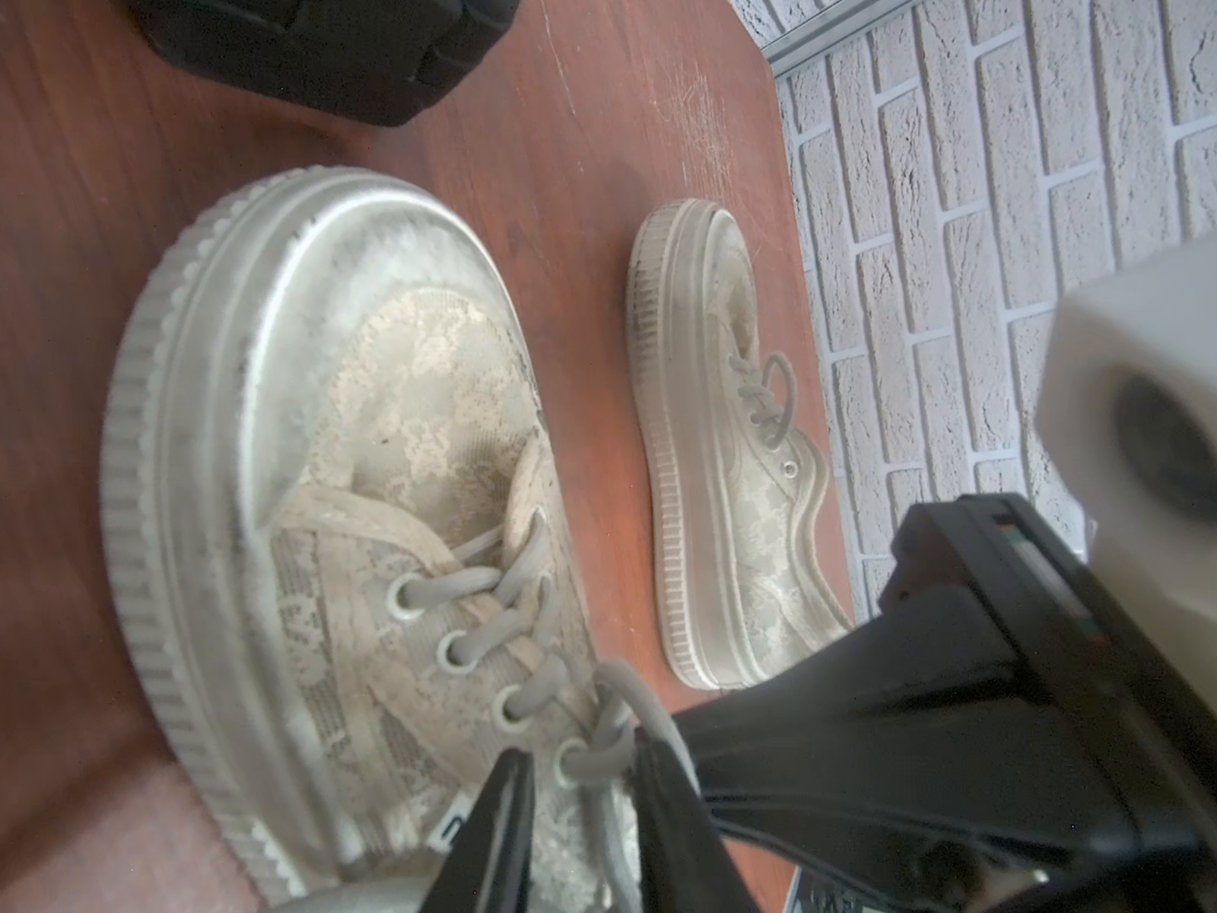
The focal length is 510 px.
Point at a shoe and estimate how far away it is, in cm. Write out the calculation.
Pixel: (751, 613)
Edge pixels: (647, 453), (801, 431)
Size in the image = √((801 - 647)² + (453 - 431)²) = 156 px
Physical size ≈ 8.0 cm
Distance from the camera = focal length × physical size / size in the image = 510 × 8.0 / 156 = 26.2 cm
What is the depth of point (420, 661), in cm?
10.4
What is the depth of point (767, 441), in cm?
25.9
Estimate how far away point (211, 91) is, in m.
0.13
